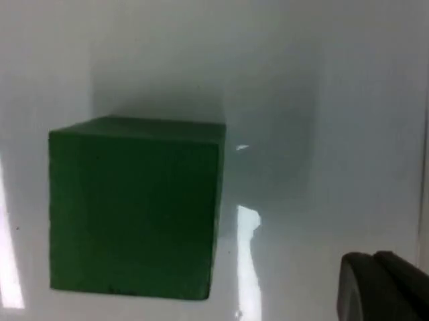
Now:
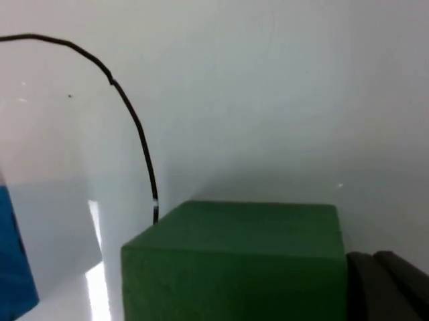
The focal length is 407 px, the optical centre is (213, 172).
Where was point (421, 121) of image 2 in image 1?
[146, 62]
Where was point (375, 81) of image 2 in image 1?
[114, 29]
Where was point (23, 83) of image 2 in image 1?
out of view
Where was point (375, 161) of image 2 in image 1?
[116, 90]
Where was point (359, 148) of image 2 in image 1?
[105, 80]
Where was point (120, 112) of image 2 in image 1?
out of view
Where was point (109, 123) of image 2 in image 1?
out of view
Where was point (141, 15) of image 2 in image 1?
out of view
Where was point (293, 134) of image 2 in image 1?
[58, 65]
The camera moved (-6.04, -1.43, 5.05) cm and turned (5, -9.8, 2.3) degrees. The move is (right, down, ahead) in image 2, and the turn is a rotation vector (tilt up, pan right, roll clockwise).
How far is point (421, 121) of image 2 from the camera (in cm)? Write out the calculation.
Same point in image 1: (146, 62)
Lens distortion: small
Without the rotation = (146, 62) rotated by (-5, 9.8, -2.3) degrees = (213, 102)
Disparity in x = 213 − 421 = -208 px
Pixels from centre = 213 − 213 = 0 px
Depth = (focal length × move right − pixels from centre × move ahead) ÷ disparity = (407 × (-6.04) − 0 × 5.05) ÷ (-208) = (-2458.28 − 0) ÷ (-208) = -2458.28 ÷ (-208) = 11.8 cm
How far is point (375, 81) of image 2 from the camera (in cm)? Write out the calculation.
Same point in image 1: (114, 29)
Lens distortion: small
Without the rotation = (114, 29) rotated by (-5, 9.8, -2.3) degrees = (182, 74)
Disparity in x = 182 − 375 = -193 px
Pixels from centre = 182 − 213 = -31 px
Depth = (focal length × move right − pixels from centre × move ahead) ÷ disparity = (407 × (-6.04) − (-31) × 5.05) ÷ (-193) = (-2458.28 − (-156.55)) ÷ (-193) = -2301.73 ÷ (-193) = 11.9 cm
